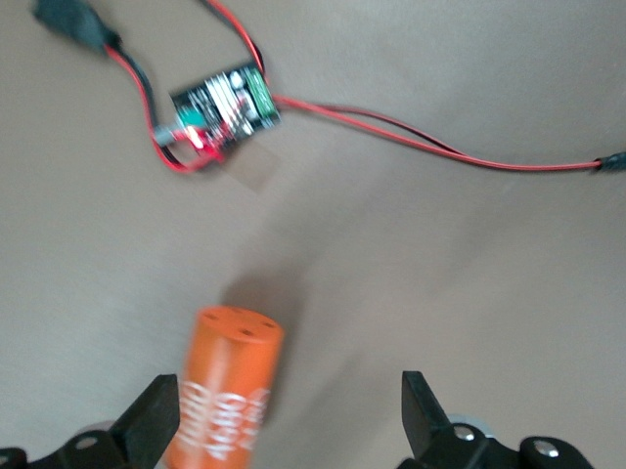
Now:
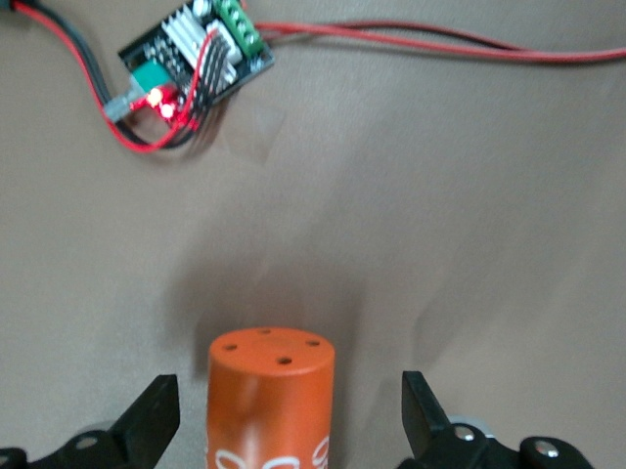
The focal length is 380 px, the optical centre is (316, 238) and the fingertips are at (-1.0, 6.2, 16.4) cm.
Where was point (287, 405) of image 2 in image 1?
[243, 361]
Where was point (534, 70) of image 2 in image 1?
[462, 166]
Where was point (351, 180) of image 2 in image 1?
[318, 216]
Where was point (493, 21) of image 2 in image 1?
[440, 126]
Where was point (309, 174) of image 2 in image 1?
[289, 206]
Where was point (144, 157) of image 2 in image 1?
[175, 172]
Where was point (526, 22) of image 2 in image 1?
[461, 132]
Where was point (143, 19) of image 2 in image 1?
[192, 73]
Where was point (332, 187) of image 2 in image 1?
[304, 218]
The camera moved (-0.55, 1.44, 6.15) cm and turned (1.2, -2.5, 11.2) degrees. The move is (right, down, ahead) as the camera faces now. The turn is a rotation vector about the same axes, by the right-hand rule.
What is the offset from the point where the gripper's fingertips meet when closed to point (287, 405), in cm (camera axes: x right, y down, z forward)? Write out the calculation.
In image 1: (243, 361)
Lens distortion: small
Without the rotation = (243, 361) rotated by (-1.2, 2.5, -11.2) degrees = (285, 379)
Parallax in y = 379 - 405 = -26 px
Pixels from centre = 379 - 238 = 141 px
Depth = (focal length * move down - pixels from centre * move ahead) / parallax = (380 * 1.44 - 141 * 6.15) / (-26) = (547.2 - 867.15) / (-26) = -319.95 / (-26) = 12.3 cm
Right of the camera = (x - centre x) * depth / focal length = (287 - 316) * 12.3 / 380 = -0.9 cm
Down from the camera = (y - centre y) * depth / focal length = (405 - 238) * 12.3 / 380 = 5.4 cm
From the fingertips = (right, down, depth) - fingertips = (-0.9, 5.4, 12.3) - (-1.0, 6.2, 16.4) = (0.1, -0.8, -4.1) cm
Would closing now pinch that exact spot? maybe
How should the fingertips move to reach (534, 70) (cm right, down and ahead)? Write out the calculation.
In image 1: (462, 166)
Lens distortion: small
Without the rotation = (462, 166) rotated by (-1.2, 2.5, -11.2) degrees = (464, 144)
Parallax in y = 144 - 70 = 74 px
Pixels from centre = 144 - 238 = -94 px
Depth = (focal length * move down - pixels from centre * move ahead) / parallax = (380 * 1.44 - (-94) * 6.15) / 74 = (547.2 - (-578.1)) / 74 = 1125.3 / 74 = 15.2 cm
Right of the camera ~ 8.9 cm
Down from the camera ~ -6.8 cm
From the fingertips = (right, down, depth) - fingertips = (8.9, -6.8, 15.2) - (-1.0, 6.2, 16.4) = (9.9, -13.0, -1.2) cm
Would closing now pinch that exact spot? no
